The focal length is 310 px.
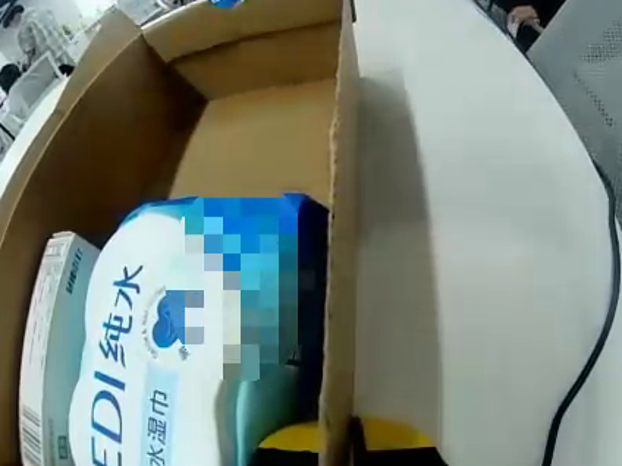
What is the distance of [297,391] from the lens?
0.097m

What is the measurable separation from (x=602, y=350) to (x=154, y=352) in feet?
0.637

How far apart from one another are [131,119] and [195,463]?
0.678ft

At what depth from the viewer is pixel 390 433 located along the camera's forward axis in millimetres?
77

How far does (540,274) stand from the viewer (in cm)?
12.1

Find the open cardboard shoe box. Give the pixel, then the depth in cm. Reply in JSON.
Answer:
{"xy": [103, 145], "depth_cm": 15.8}

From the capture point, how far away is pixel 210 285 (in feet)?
0.289

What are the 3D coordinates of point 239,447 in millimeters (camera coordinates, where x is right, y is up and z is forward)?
(-22, -59, 70)

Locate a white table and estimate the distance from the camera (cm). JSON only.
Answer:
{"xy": [470, 219], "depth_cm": 14.2}

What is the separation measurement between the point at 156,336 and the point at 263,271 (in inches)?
1.56

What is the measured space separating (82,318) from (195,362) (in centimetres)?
7.8

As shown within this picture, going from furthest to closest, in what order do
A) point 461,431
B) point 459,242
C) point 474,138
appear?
point 474,138, point 459,242, point 461,431

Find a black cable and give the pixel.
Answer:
(594, 353)

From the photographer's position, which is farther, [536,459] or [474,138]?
[474,138]

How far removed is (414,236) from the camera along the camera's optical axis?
0.473 ft

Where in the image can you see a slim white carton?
[52,352]

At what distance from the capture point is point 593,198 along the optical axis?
13.3 centimetres

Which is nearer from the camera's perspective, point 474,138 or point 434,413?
point 434,413

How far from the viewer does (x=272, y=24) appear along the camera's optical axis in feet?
0.575

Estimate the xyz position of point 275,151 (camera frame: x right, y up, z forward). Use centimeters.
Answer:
(-2.3, 5.1, 18.9)

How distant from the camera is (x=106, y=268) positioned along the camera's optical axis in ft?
0.330
